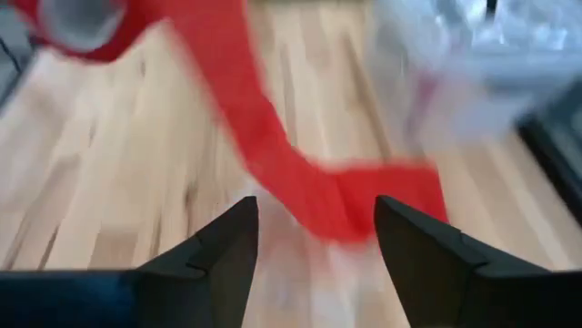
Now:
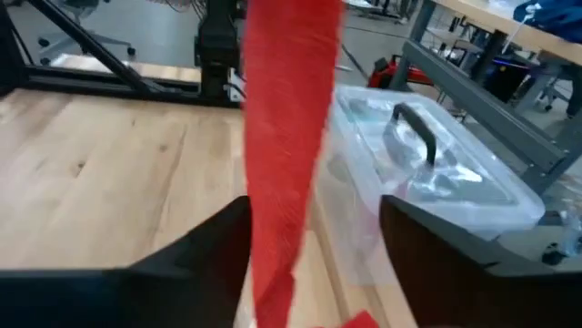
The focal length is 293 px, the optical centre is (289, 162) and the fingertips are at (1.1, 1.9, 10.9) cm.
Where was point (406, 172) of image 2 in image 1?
[462, 25]
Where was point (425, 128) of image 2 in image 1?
out of view
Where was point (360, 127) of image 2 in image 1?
out of view
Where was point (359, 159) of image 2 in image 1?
[406, 21]
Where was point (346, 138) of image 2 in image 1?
[391, 3]
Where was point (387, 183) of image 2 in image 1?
[440, 40]
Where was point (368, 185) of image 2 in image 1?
[418, 46]
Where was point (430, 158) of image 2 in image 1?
[491, 4]
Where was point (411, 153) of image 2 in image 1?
[470, 6]
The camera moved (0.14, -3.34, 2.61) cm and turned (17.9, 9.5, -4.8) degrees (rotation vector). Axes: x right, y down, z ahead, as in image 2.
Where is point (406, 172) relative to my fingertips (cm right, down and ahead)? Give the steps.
Same point in image 1: (462, 25)
Lens distortion: small
With the camera's turn undone = (462, 25) rotated by (-17.9, -9.5, 4.8) degrees = (397, 142)
Parallax in y = 142 - 172 = -30 px
Pixels from centre = 142 - 162 = -20 px
Depth = (focal length · move down - pixels from centre · move ahead) / parallax = (293 · (-3.34) - (-20) · 2.61) / (-30) = (-978.62 - (-52.2)) / (-30) = -926.42 / (-30) = 30.9 cm
Right of the camera = (x - centre x) · depth / focal length = (406 - 289) · 30.9 / 293 = 12.3 cm
Down from the camera = (y - centre y) · depth / focal length = (172 - 162) · 30.9 / 293 = 1.1 cm
Offset = (right, down, depth) - fingertips = (12.3, 1.1, 30.9) - (1.1, 1.9, 10.9) = (11.2, -0.8, 20.0) cm
Is that point where the fingertips would close? no
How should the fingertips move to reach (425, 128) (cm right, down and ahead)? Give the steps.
Same point in image 1: out of view, so can't triangulate
Depth by eye ≈ 32.0 cm
Right of the camera = (x - centre x) · depth / focal length = (425 - 289) · 32.0 / 293 = 14.9 cm
Down from the camera = (y - centre y) · depth / focal length = (128 - 162) · 32.0 / 293 = -3.7 cm
Offset = (right, down, depth) - fingertips = (14.9, -3.7, 32.0) - (1.1, 1.9, 10.9) = (13.8, -5.6, 21.1) cm
Is that point where the fingertips would close? no
